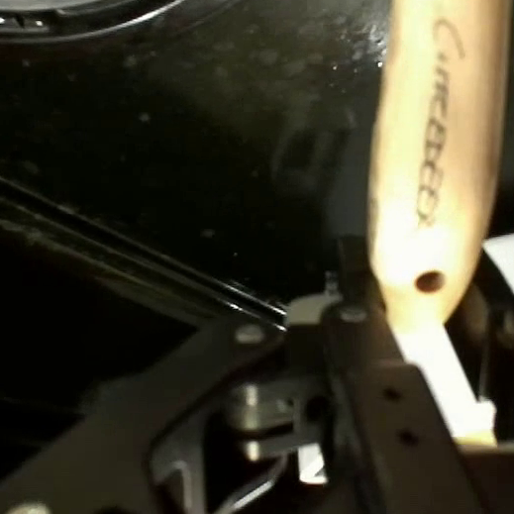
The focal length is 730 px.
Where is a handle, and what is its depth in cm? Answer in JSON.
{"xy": [440, 117], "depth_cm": 13.8}
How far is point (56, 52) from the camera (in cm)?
28.5
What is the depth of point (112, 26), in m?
0.276
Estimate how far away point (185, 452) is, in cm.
9.8
